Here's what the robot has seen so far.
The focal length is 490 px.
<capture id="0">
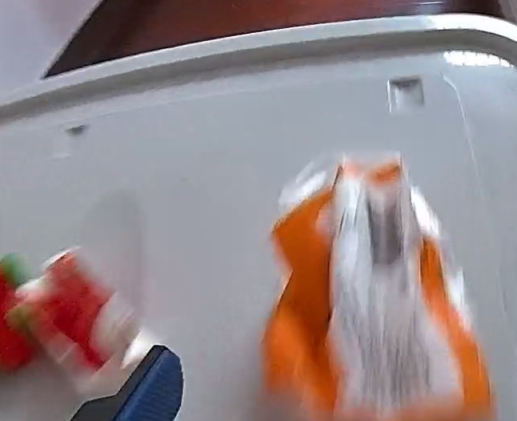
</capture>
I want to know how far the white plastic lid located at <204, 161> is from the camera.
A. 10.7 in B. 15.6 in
A. 10.7 in
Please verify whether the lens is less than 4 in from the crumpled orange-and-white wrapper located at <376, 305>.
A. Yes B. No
B. No
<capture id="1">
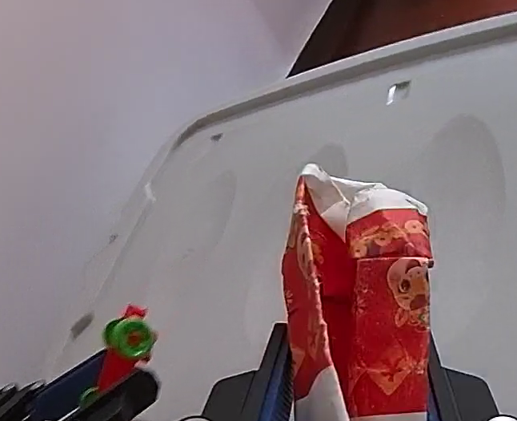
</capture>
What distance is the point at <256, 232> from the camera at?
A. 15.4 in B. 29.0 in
A. 15.4 in
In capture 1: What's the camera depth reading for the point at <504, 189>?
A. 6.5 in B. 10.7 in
B. 10.7 in
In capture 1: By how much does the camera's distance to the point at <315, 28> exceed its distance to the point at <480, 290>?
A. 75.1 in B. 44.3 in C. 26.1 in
B. 44.3 in
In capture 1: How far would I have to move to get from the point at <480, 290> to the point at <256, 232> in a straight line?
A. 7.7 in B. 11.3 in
A. 7.7 in
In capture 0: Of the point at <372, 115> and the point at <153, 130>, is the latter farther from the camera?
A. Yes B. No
A. Yes
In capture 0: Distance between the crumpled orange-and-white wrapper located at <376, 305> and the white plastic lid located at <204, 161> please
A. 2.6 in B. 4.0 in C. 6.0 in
C. 6.0 in
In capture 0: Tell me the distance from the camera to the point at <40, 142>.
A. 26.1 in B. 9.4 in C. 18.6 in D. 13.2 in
D. 13.2 in
